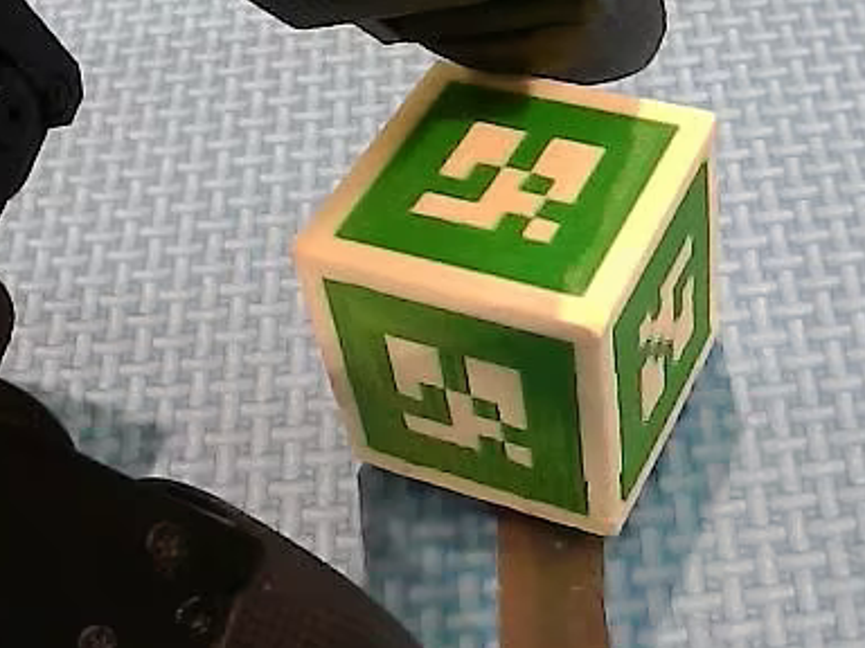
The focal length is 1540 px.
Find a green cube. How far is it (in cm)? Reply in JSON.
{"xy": [505, 268], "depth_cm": 13.3}
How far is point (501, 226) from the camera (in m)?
0.14
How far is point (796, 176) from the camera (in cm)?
18.2
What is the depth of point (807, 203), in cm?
17.9
